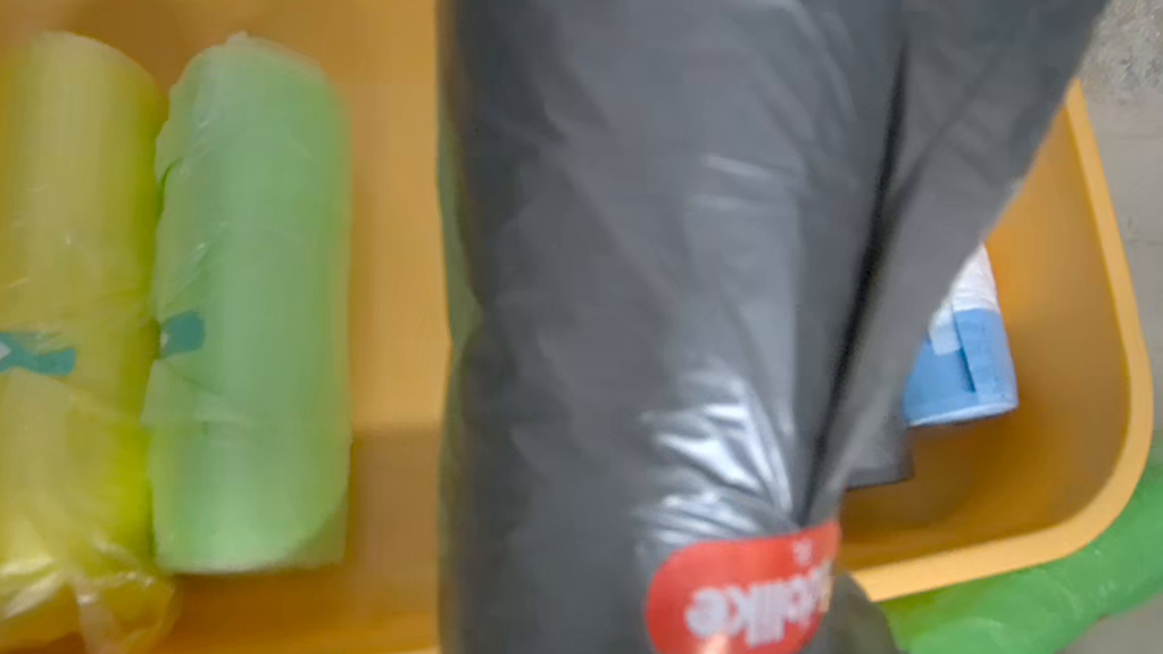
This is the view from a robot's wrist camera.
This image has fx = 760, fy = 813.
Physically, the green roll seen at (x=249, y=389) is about 5.2 inches in length.
